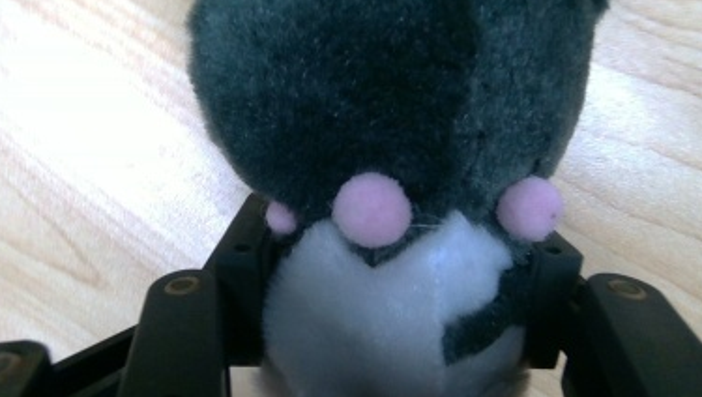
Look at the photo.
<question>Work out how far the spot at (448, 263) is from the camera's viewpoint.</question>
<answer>6 centimeters</answer>
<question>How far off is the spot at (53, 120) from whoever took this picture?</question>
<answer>10 centimeters</answer>
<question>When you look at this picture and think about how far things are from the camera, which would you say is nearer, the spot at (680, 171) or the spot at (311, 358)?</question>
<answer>the spot at (311, 358)</answer>
